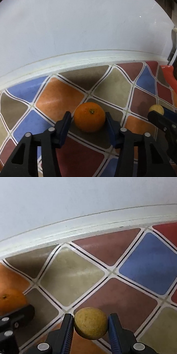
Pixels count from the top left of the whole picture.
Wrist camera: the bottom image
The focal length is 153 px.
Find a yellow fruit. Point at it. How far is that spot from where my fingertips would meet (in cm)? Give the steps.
Where the fingertips would meet: at (91, 318), depth ≈ 12.9 cm
Yellow fruit: at (90, 323), depth ≈ 10.8 cm
Ahead = object depth − fingertip depth = 10.8 − 12.9 = -2.1 cm
Right of the fingertips ≈ -0.1 cm
Down from the fingertips ≈ -0.3 cm
Total distance = √(ahead² + right² + down²) = √((-2.1)² + (-0.1)² + (-0.3)²) = 2.1 cm
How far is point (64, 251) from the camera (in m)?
0.195
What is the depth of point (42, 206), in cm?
18.7
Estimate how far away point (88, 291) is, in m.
0.184
